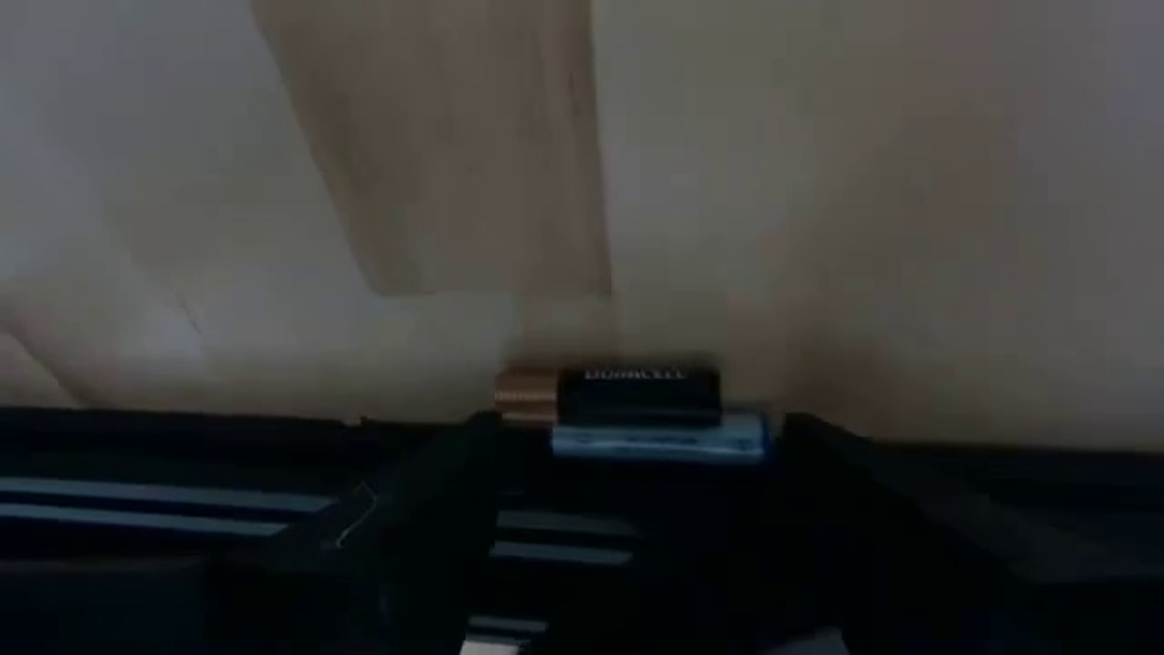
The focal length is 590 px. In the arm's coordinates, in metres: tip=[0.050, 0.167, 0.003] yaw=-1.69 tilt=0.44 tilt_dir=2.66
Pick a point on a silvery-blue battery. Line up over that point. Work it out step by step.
Silvery-blue battery: pixel (733, 444)
Going straight down, the gripper lands at: (644, 432)
Offset right in the image ≈ 0.016 m
Offset up in the image ≈ 0.000 m
Image right, in the arm's axes = (cos(yaw), sin(yaw)) = (cos(-1.69), sin(-1.69)) = (-0.119, -0.993)
Image up, in the arm's axes = (-sin(yaw), cos(yaw)) = (0.993, -0.119)
Move = offset right · image right + offset up · image up = 0.016 · (-0.119, -0.993) + 0.000 · (0.993, -0.119) = (-0.002, -0.016) m
Goal = tip + move = (0.050, 0.167) + (-0.002, -0.016) = (0.048, 0.151) m
Distance to move = √((-0.002)² + (-0.016)²) = 0.016 m
Lined up before the move (within 0.02 m)? 0.016 < 0.02, so yes
